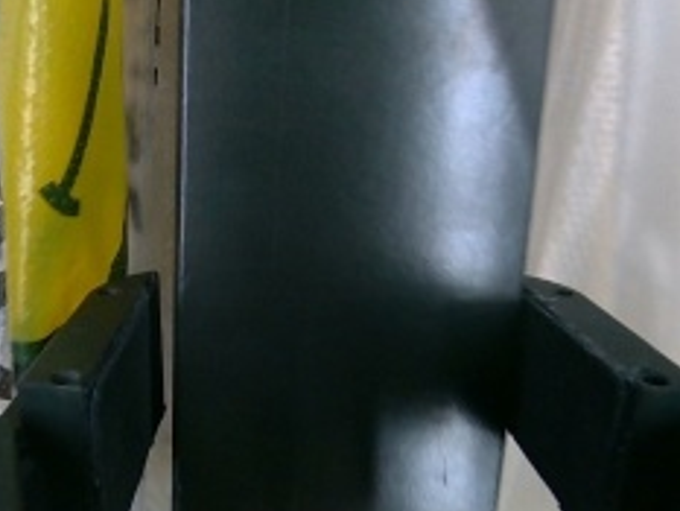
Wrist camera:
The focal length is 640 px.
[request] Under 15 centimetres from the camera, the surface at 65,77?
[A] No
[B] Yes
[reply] [B]
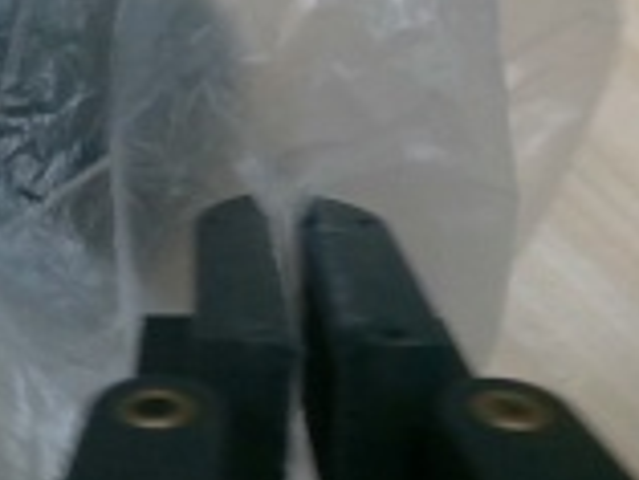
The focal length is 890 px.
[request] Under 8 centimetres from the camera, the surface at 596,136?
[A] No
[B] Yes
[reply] [A]
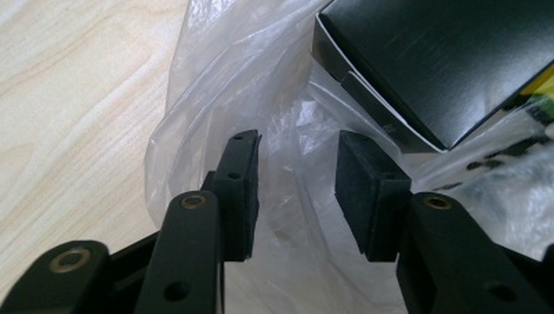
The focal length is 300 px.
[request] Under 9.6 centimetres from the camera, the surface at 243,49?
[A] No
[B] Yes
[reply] [A]
